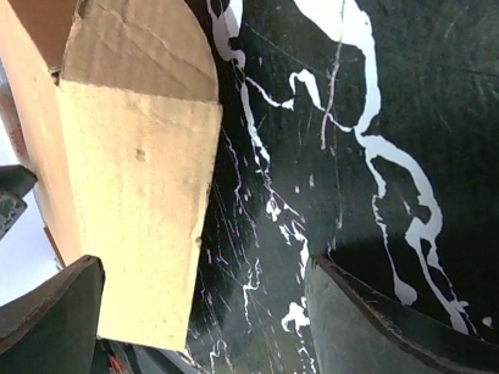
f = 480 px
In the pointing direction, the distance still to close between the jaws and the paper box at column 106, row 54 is 4.5 centimeters.
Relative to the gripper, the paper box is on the left.
